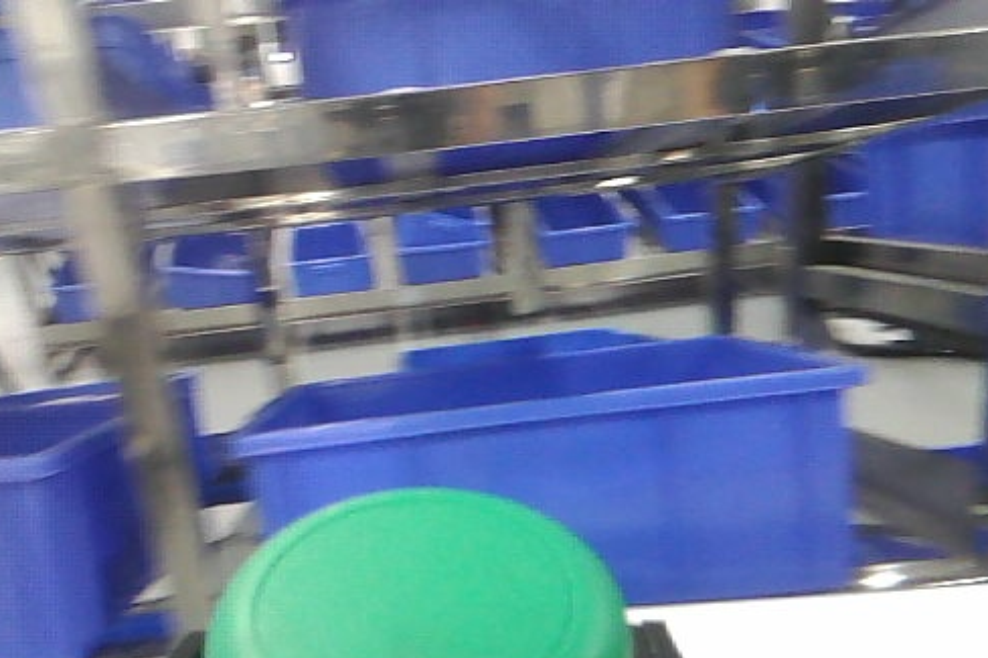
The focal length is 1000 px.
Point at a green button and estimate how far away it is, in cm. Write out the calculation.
Pixel: (418, 656)
Opposite edges: (207, 652), (630, 652)
Apparent size = 630 - 207 = 423 px
Actual size ≈ 3.6 cm
Distance = focal length × actual size / apparent size = 1000 × 3.6 / 423 = 8.5 cm
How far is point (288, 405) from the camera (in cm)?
92.9
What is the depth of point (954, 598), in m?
0.649
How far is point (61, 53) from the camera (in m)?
0.644
